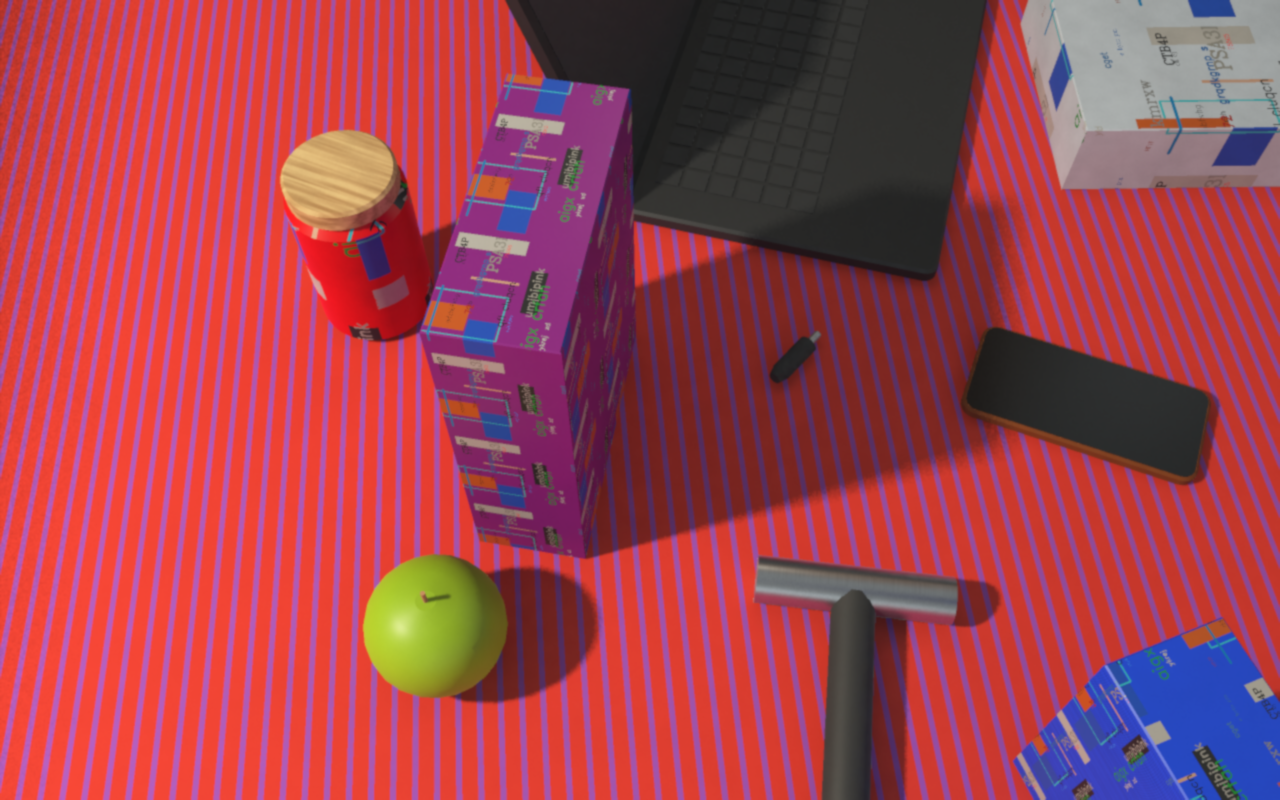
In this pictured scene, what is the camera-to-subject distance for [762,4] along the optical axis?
934 mm

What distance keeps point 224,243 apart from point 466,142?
18.4 cm

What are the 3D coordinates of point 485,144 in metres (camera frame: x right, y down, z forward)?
(-0.075, -0.123, 0.586)

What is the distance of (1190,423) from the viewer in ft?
2.441

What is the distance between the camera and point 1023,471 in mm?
737

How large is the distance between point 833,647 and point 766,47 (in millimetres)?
470

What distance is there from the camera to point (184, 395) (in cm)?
77.0

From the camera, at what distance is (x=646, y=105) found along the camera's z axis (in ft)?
2.800

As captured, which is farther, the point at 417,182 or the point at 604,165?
the point at 417,182

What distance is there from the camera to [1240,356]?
77.9 cm

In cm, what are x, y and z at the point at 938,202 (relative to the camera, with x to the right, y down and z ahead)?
(20.4, -13.5, 83.2)

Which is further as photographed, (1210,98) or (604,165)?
(1210,98)

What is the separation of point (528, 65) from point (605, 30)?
0.140 meters

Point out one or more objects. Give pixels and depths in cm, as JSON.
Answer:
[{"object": "box", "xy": [539, 312], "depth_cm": 53.5}, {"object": "phone", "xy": [1088, 405], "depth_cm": 75.1}]

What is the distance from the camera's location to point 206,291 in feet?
2.667

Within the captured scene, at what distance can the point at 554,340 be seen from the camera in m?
0.527

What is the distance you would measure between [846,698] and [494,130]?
0.343m

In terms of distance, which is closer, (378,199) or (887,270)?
(378,199)
